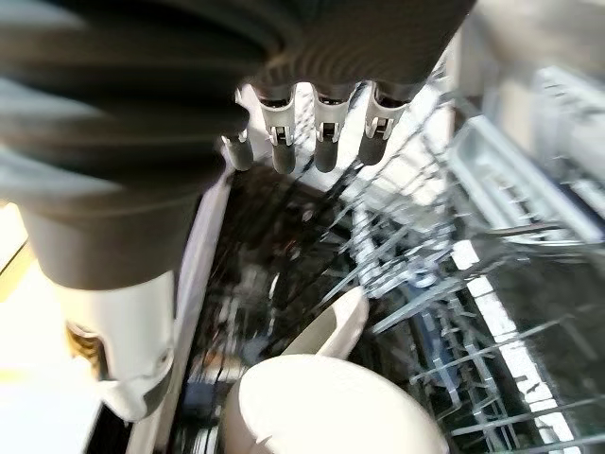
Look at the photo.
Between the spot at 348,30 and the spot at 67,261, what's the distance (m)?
0.073 meters

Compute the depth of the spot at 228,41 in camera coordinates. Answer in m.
0.049 meters

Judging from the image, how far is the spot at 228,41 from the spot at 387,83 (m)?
0.056 meters

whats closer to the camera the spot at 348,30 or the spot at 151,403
The spot at 348,30

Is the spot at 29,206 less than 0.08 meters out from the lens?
Yes

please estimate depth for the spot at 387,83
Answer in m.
0.087 meters

